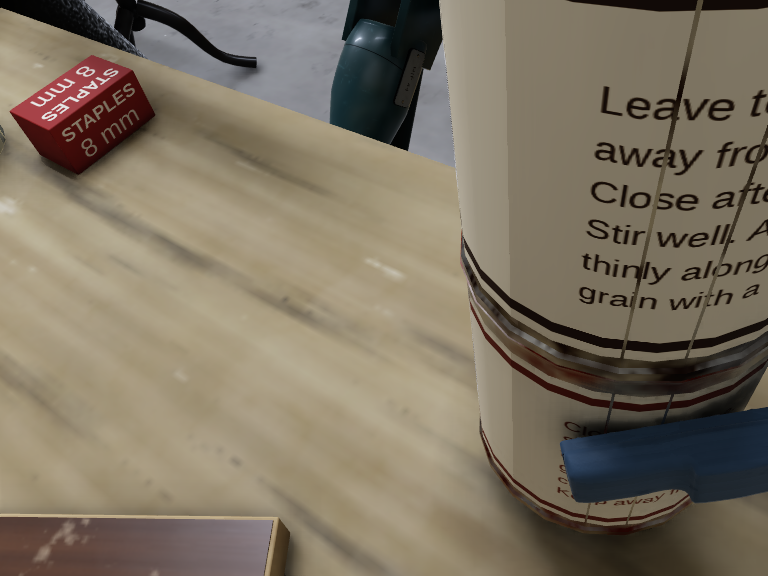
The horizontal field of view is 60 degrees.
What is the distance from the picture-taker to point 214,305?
37.5 centimetres

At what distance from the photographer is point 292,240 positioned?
15.67 inches

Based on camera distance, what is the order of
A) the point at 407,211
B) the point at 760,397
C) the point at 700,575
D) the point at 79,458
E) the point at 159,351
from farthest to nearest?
the point at 407,211 → the point at 159,351 → the point at 79,458 → the point at 760,397 → the point at 700,575

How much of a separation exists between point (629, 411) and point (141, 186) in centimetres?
38.0

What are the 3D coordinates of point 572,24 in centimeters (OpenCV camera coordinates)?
(2.6, -3.7, 9.2)

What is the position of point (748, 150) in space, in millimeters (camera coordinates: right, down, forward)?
(55, -21, 100)

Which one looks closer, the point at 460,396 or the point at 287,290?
the point at 460,396

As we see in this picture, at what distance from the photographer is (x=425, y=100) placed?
1.909m

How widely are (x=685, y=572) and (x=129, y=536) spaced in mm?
222

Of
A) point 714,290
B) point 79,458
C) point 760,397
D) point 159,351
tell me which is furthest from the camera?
point 159,351

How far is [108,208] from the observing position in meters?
0.444

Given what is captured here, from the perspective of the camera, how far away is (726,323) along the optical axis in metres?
0.135

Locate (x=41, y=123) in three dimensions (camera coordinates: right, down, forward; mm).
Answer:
(-231, -111, 448)

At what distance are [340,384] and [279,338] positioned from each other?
1.83 inches

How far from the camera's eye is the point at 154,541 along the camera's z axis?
273 millimetres

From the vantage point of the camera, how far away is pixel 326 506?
29.2 centimetres

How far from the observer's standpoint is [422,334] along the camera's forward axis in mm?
341

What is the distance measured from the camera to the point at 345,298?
1.193 feet

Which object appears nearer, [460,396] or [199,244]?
[460,396]

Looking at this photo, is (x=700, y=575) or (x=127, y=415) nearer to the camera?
(x=700, y=575)

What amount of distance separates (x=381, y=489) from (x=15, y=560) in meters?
0.155

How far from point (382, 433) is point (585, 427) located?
148 millimetres

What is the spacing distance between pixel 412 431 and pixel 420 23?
2.357 ft
